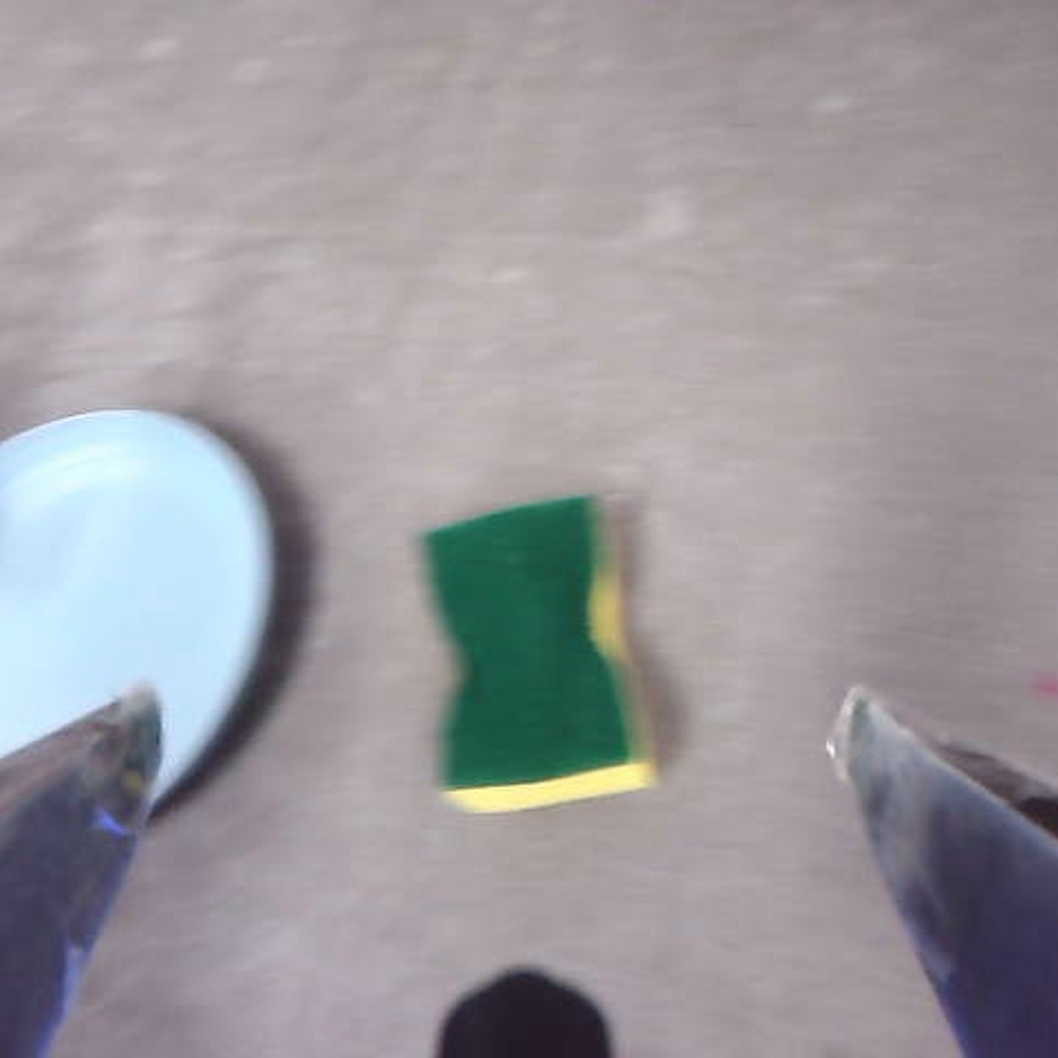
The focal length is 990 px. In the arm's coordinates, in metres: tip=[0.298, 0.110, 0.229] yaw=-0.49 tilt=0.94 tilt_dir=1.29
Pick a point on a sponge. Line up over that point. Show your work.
Sponge: at (547, 728)
Spot straight below the gripper: (685, 951)
Gap right in the image ≈ -0.036 m
Gap up in the image ≈ 0.063 m
Image right, in the arm's axes = (cos(yaw), sin(yaw)) = (cos(-0.49), sin(-0.49)) = (0.882, -0.471)
Image up, in the arm's axes = (-sin(yaw), cos(yaw)) = (0.471, 0.882)
Move = gap right * image right + gap up * image up = -0.036 * (0.882, -0.471) + 0.063 * (0.471, 0.882) = (-0.002, 0.073) m
Goal = tip + move = (0.298, 0.110) + (-0.002, 0.073) = (0.296, 0.183) m
Distance to move = sqrt((-0.002)^2 + 0.073^2) = 0.073 m
Lined up before moving (within 0.02 m)? 0.073 >= 0.02, so no
